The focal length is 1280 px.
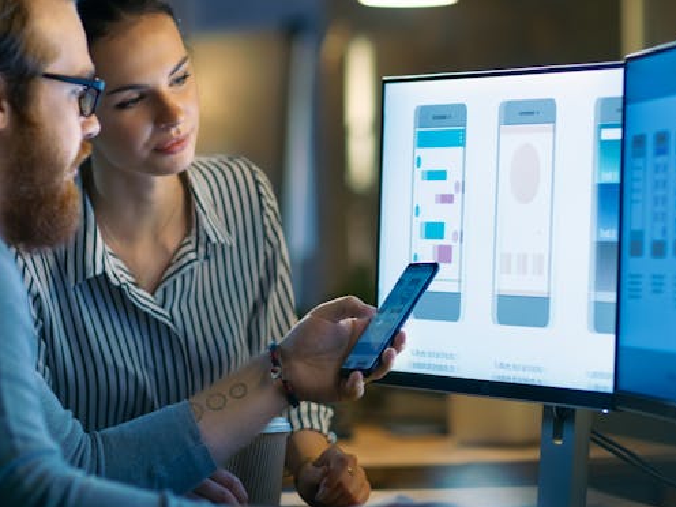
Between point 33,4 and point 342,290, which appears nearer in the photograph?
point 33,4

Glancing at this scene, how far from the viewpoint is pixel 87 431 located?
69.2 inches

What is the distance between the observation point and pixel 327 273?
17.8ft

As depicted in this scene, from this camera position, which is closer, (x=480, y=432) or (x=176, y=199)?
(x=176, y=199)

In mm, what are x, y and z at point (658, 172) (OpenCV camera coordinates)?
(338, -85, 1361)

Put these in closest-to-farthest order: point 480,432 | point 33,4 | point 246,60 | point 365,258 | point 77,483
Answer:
point 77,483 < point 33,4 < point 480,432 < point 246,60 < point 365,258

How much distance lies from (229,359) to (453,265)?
0.42m

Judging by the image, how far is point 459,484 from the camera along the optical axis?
6.26ft

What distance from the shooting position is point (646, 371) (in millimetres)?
1384

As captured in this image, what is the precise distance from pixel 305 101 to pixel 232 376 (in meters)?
4.08

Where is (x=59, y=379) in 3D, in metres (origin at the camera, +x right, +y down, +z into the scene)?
(-0.39, 0.17, 1.76)

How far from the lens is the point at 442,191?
63.9 inches

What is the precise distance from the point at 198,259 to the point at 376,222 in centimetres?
34

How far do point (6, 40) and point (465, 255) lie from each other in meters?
0.63

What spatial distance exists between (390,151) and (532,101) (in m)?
0.21

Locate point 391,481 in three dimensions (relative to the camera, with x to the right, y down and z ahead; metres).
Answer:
(0.09, 0.37, 2.08)

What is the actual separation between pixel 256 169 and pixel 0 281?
1015 mm

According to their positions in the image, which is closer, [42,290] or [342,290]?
[42,290]

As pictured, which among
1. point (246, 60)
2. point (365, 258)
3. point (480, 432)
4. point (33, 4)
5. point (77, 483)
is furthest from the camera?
point (365, 258)

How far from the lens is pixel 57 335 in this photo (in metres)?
1.76

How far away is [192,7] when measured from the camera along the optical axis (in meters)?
6.21

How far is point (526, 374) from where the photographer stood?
1560 mm

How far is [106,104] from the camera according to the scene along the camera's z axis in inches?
70.6
